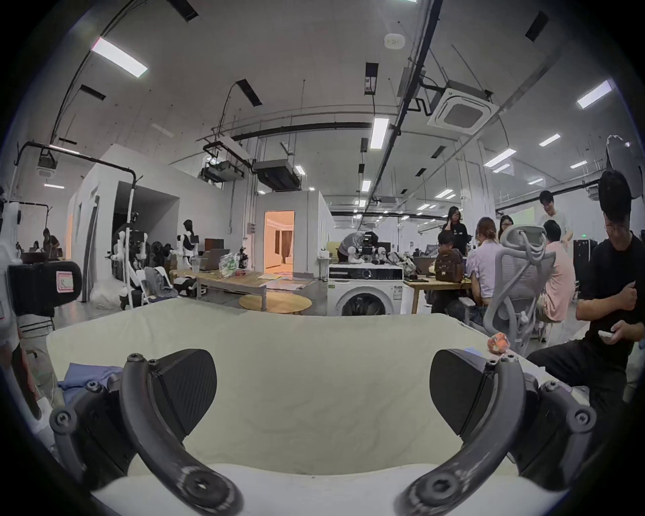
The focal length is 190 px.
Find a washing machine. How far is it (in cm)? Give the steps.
Pixel: (359, 289)
Edge pixels: (327, 289), (402, 289)
Size in pixels = 402 - 327 = 75 px
Actual size ≈ 57.9 cm
Depth = focal length · actual size / size in pixels = 190 · 57.9 / 75 = 146.7 cm
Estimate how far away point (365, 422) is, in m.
0.320
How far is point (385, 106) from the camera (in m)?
4.120
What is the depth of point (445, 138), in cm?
512.3
